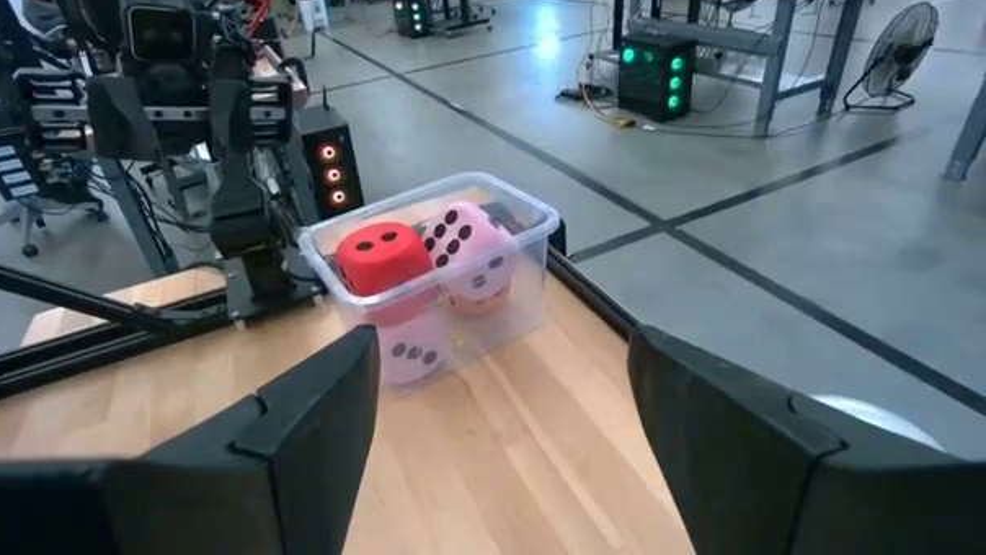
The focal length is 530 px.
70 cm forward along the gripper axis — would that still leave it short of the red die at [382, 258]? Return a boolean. False
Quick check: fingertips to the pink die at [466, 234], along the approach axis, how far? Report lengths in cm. 42.4 cm.
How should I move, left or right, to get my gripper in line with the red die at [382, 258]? Left.
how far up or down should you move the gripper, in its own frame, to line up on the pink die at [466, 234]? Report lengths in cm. Down by 11.4 cm.
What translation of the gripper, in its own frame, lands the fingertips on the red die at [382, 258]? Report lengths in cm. Left by 8.6 cm, down by 12.5 cm and forward by 38.2 cm.
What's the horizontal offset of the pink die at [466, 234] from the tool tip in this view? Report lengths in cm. Left by 0.6 cm.
